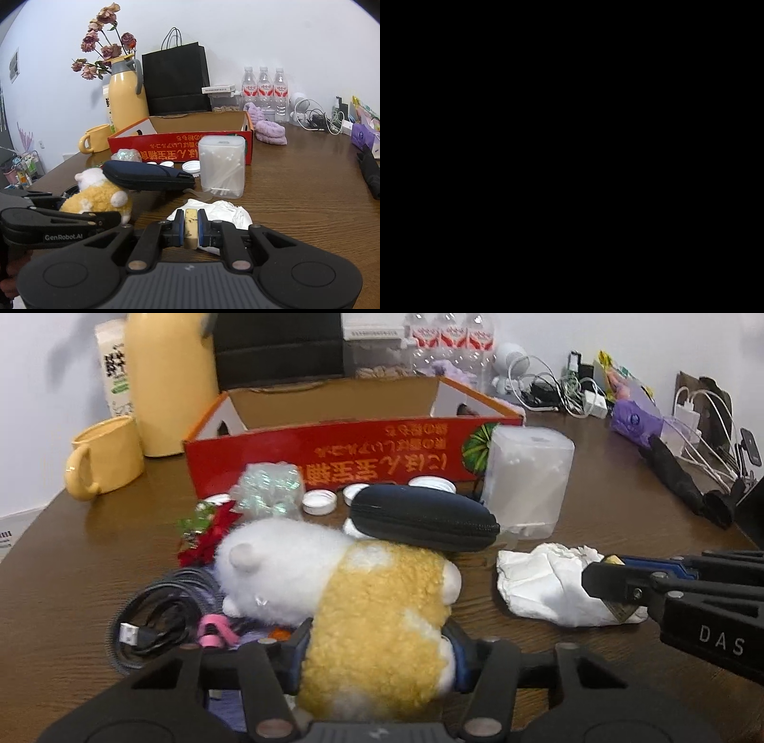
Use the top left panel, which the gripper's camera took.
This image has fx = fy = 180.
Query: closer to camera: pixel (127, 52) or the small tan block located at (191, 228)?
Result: the small tan block located at (191, 228)
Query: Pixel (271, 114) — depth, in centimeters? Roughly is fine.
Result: approximately 54 cm
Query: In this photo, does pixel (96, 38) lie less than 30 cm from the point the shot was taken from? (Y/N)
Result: N
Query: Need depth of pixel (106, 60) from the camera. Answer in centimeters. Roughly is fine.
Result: approximately 53 cm
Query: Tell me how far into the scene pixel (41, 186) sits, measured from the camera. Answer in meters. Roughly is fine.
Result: approximately 0.37 m
